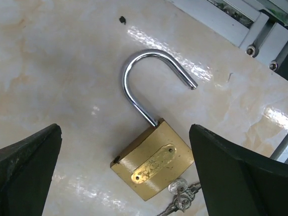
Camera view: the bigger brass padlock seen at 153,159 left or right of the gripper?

right

